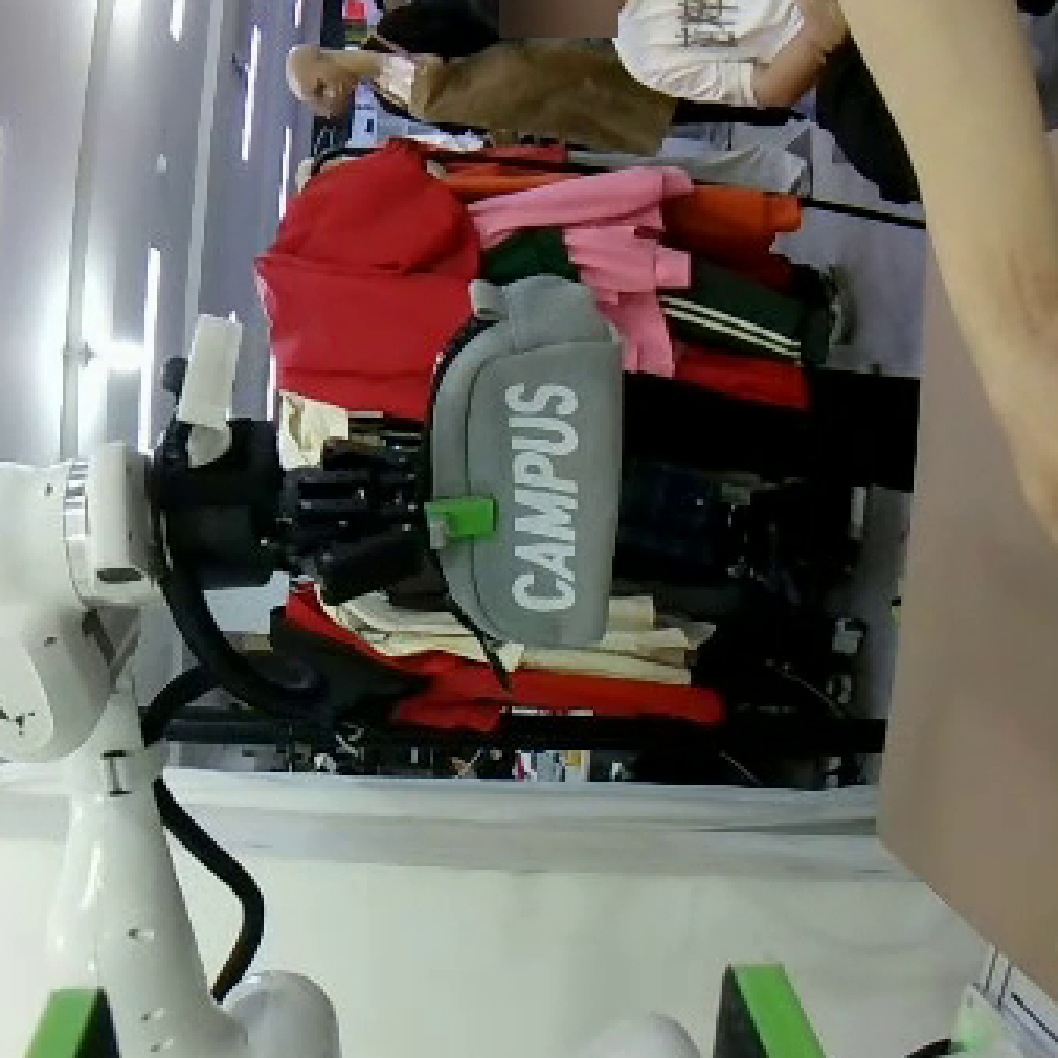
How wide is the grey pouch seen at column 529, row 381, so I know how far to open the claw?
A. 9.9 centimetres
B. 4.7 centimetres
A. 9.9 centimetres

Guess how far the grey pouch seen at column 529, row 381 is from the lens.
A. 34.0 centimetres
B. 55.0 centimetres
B. 55.0 centimetres

